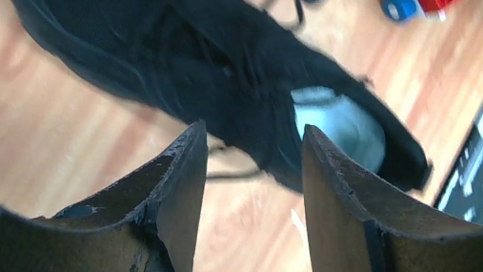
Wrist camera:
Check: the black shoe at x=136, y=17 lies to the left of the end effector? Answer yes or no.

yes

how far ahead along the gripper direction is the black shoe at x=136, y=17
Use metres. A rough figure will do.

0.09 m

